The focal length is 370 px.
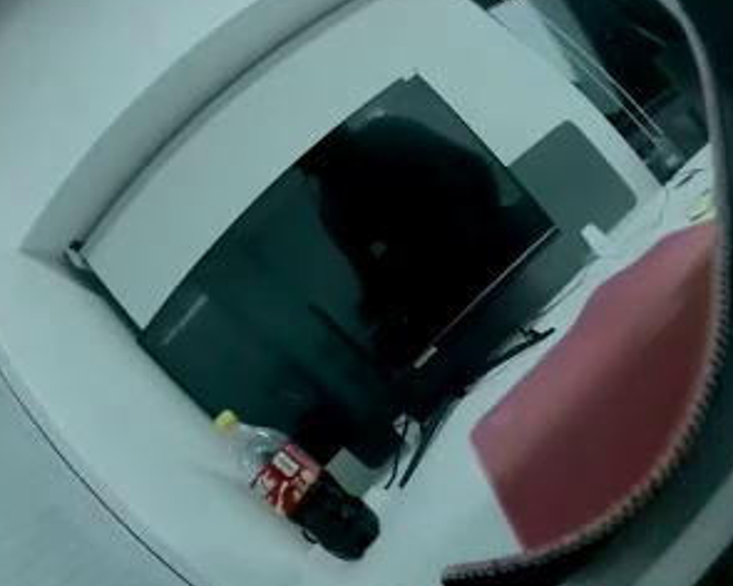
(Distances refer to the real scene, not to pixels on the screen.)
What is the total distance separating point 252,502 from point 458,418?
0.499 m

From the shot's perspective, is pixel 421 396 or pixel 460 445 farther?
pixel 421 396

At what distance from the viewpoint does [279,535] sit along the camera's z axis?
68.2 cm

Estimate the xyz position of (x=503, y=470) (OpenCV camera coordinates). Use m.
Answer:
(0.123, 0.163, 0.304)

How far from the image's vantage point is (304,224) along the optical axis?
0.610m

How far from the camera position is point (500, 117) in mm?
965

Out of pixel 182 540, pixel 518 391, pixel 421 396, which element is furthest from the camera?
pixel 421 396

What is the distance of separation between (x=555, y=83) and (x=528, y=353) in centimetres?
87.6

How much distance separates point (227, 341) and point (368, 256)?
0.255 meters

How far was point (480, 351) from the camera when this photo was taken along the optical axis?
0.692 meters

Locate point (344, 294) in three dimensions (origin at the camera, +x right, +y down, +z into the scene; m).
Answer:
(-0.034, 0.002, 0.599)

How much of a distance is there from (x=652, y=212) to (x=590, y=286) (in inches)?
9.99

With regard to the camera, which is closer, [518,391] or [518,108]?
[518,391]

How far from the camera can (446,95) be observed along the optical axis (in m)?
0.984

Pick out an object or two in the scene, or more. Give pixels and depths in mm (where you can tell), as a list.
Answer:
- dark monitor [364,256]: 601 mm
- cola bottle [277,473]: 429 mm
- mat [610,391]

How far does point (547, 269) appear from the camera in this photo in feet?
2.290

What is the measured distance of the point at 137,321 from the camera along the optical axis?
960mm

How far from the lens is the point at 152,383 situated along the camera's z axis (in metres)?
0.895
